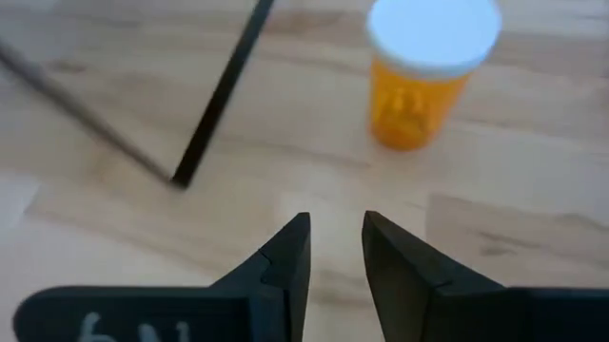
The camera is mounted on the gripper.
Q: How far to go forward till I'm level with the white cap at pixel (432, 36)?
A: 2.2 cm
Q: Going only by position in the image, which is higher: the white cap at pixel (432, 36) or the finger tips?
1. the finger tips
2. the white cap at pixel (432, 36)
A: 2
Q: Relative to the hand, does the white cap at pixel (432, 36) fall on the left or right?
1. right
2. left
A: 1
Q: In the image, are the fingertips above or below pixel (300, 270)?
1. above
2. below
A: 1
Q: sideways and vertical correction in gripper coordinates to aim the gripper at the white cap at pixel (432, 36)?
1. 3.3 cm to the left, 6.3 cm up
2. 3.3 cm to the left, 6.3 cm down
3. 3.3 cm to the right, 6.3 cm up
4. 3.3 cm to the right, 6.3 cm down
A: 3
